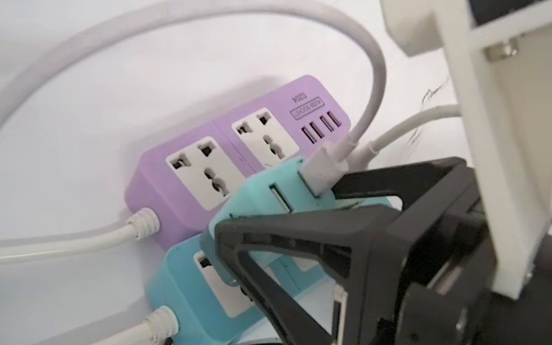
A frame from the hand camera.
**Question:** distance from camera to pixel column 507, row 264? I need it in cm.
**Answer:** roughly 10.0cm

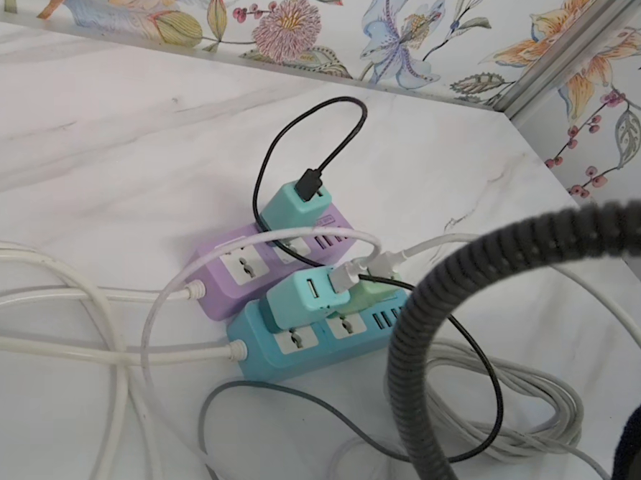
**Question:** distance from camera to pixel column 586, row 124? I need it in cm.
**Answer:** roughly 88.0cm

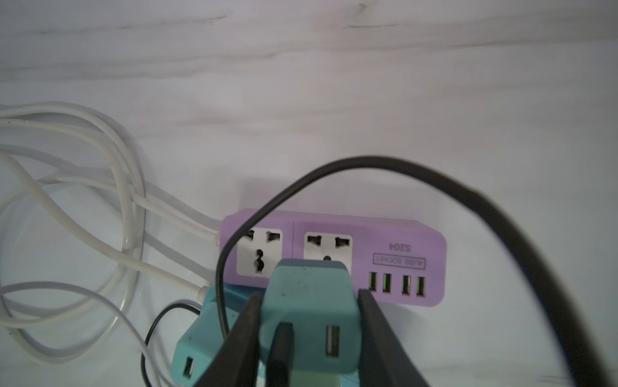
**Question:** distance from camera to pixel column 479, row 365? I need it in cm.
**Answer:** roughly 16.7cm

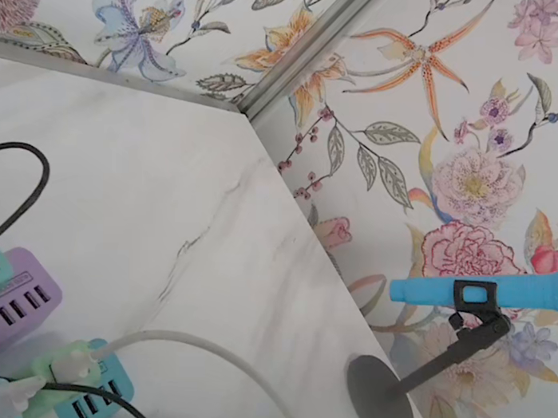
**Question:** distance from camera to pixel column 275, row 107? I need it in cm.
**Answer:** roughly 94.1cm

